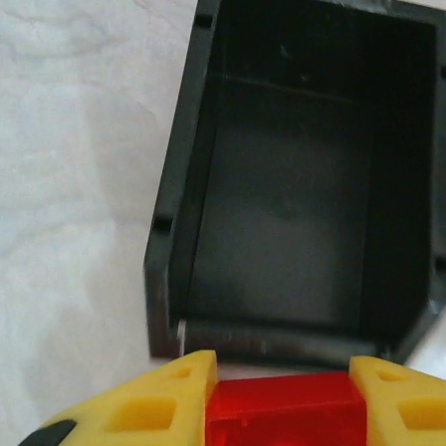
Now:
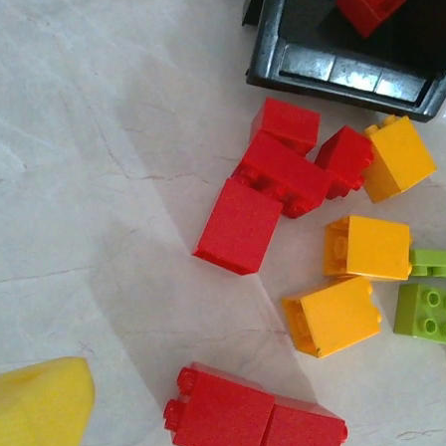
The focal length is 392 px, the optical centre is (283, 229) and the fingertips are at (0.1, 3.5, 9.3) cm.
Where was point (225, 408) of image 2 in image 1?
out of view
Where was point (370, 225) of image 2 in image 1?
out of view
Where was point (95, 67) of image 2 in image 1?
[10, 324]
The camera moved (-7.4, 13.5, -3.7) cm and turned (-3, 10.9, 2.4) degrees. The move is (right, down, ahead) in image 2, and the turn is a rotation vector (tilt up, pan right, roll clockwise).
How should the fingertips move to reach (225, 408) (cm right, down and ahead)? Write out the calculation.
In image 1: out of view, so can't triangulate
Depth ≈ 17.5 cm
Right of the camera = (x - centre x) · depth / focal length = (225 - 283) · 17.5 / 392 = -2.6 cm
Down from the camera = (y - centre y) · depth / focal length = (408 - 229) · 17.5 / 392 = 8.0 cm
Offset = (right, down, depth) - fingertips = (-2.6, 8.0, 17.5) - (0.1, 3.5, 9.3) = (-2.7, 4.5, 8.2) cm
If I closed now, would that point be between the fingertips? no
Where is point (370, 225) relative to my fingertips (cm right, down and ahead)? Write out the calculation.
In image 1: out of view, so can't triangulate
Depth ≈ 21.4 cm
Right of the camera = (x - centre x) · depth / focal length = (370 - 283) · 21.4 / 392 = 4.7 cm
Down from the camera = (y - centre y) · depth / focal length = (225 - 229) · 21.4 / 392 = -0.2 cm
Offset = (right, down, depth) - fingertips = (4.7, -0.2, 21.4) - (0.1, 3.5, 9.3) = (4.6, -3.7, 12.1) cm
If I closed now, would that point be between the fingertips? no
